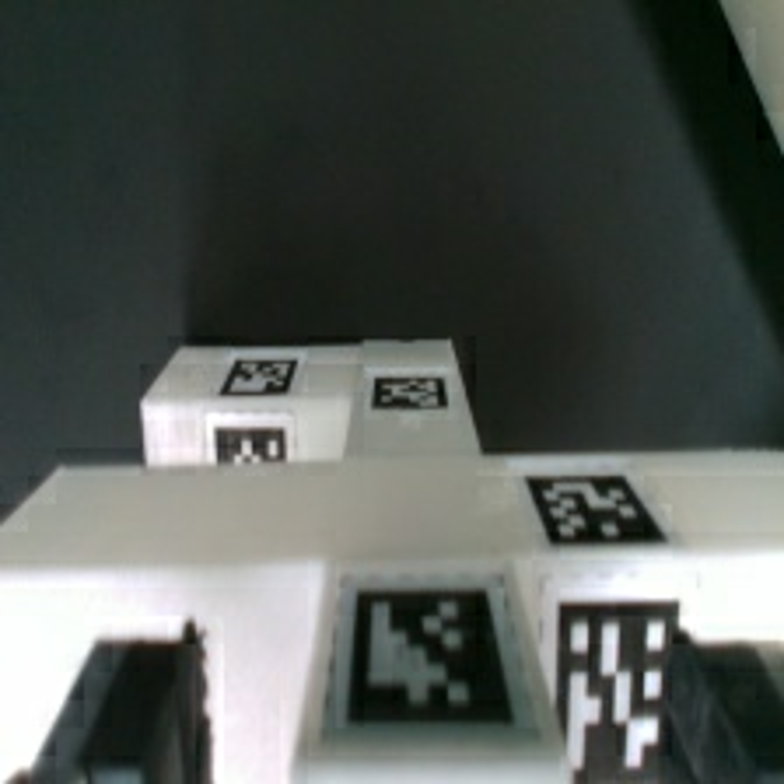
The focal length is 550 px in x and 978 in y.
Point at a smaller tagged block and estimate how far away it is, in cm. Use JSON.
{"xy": [309, 404], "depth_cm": 13.2}
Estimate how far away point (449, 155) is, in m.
0.175
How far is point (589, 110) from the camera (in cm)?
17.3
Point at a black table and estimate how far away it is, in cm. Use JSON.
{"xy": [386, 176], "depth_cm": 17.6}
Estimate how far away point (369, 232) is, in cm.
17.8
